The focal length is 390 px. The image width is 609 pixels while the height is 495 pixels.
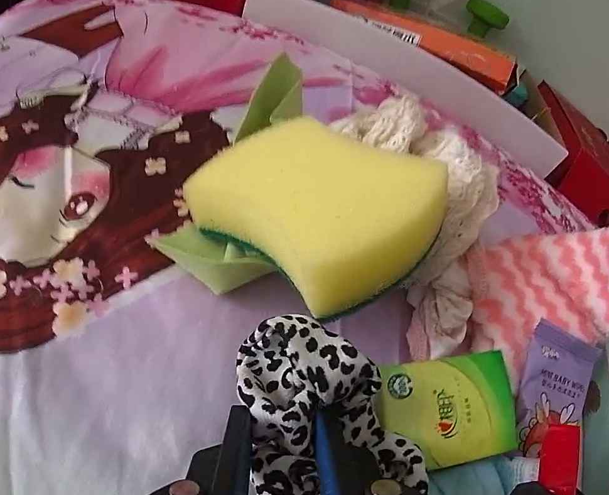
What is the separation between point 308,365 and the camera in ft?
0.387

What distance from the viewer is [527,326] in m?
0.181

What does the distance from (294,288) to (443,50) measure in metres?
0.368

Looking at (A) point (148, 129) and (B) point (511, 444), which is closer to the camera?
(B) point (511, 444)

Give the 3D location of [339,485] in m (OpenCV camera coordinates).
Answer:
(0.009, 0.052, 0.074)

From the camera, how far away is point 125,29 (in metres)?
0.285

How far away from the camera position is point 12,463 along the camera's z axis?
0.325ft

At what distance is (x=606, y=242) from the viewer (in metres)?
0.158

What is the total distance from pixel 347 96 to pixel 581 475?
346 millimetres

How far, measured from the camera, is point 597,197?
44.2 cm

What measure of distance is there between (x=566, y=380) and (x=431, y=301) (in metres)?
0.095

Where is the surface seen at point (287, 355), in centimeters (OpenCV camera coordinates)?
(-0.5, 3.6, 12.4)

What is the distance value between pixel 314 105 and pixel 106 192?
172mm

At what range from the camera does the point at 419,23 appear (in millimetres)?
398

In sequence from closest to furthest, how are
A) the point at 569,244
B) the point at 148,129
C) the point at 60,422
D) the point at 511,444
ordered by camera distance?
the point at 60,422, the point at 511,444, the point at 569,244, the point at 148,129

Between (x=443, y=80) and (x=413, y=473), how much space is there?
397 millimetres

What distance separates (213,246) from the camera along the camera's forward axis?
17.5cm

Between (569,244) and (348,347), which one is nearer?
(348,347)

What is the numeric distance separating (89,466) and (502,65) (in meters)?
0.499

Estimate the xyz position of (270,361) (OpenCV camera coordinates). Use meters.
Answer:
(-0.011, 0.038, 0.125)

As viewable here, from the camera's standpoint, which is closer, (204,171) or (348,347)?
(348,347)

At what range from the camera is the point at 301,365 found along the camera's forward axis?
0.118 meters

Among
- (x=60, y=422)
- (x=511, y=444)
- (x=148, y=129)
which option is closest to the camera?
(x=60, y=422)
